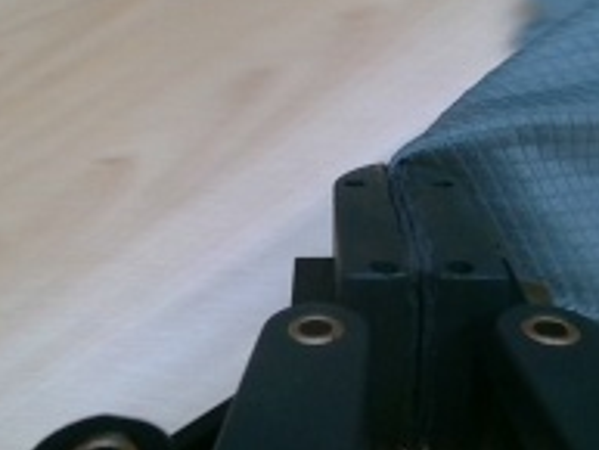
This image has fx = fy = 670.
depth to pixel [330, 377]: 3 in
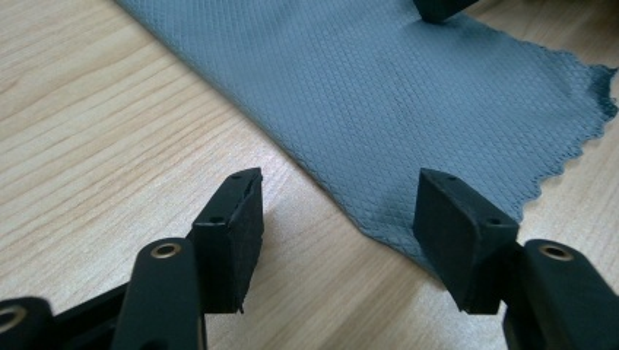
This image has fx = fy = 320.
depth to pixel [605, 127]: 5 in
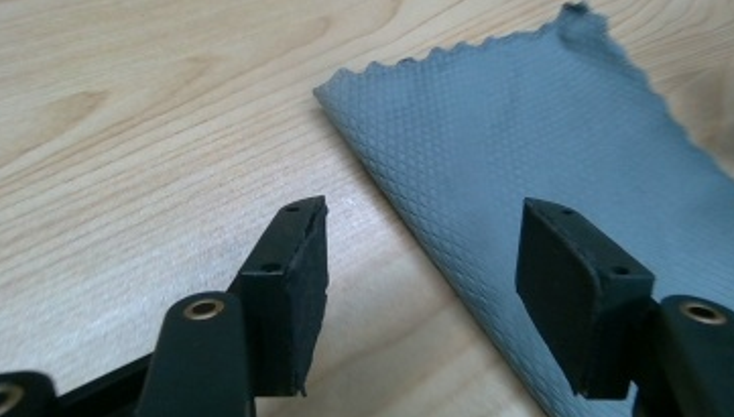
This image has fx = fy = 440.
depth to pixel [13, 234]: 5 in
